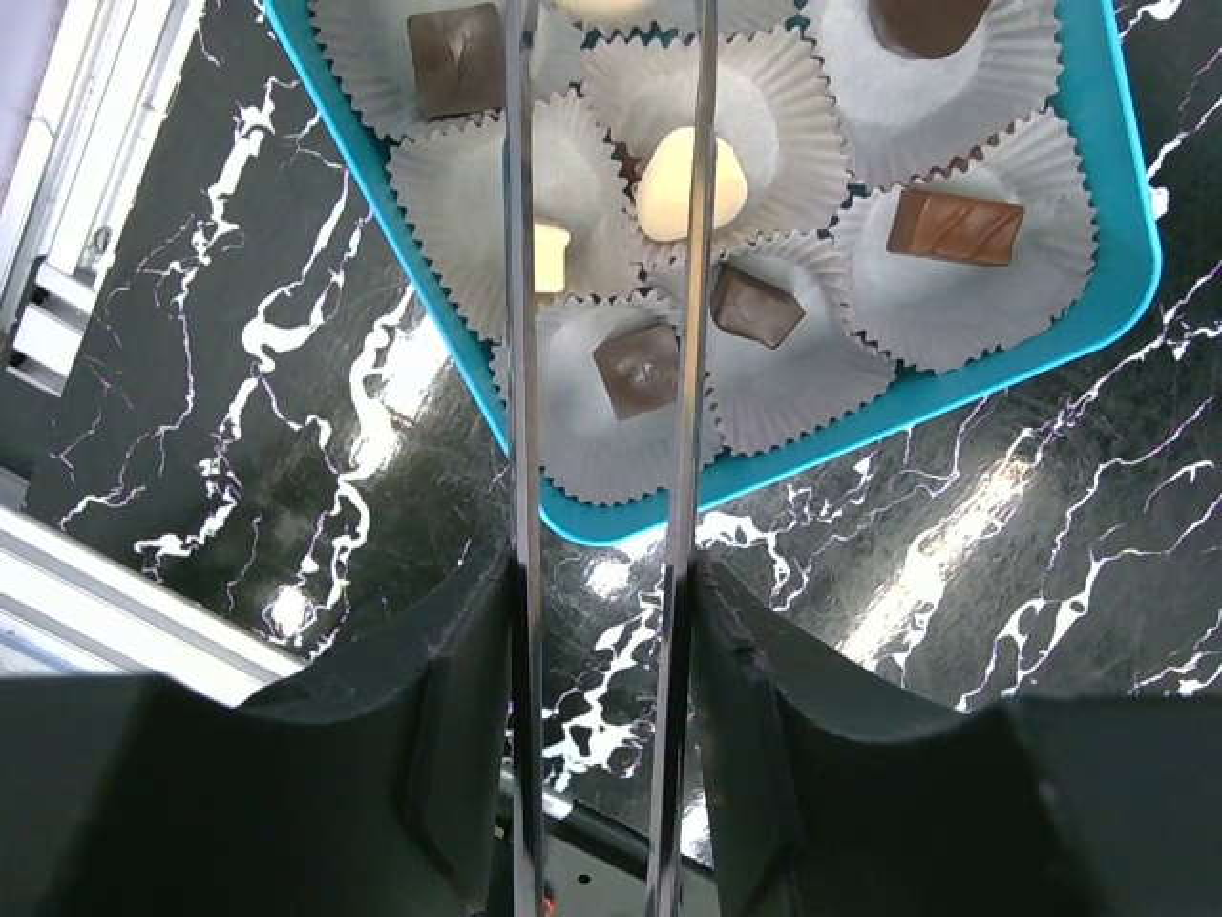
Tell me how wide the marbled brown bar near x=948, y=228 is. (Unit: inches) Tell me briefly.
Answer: Looks like 0.8 inches.
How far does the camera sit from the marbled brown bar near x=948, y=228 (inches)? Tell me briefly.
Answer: Roughly 9.0 inches.
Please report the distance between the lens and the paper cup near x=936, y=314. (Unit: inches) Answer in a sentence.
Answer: That's 9.5 inches.
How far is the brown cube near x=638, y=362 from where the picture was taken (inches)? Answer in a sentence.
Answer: It's about 9.6 inches away.
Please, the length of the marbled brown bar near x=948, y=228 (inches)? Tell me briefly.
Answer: Probably 1.4 inches.
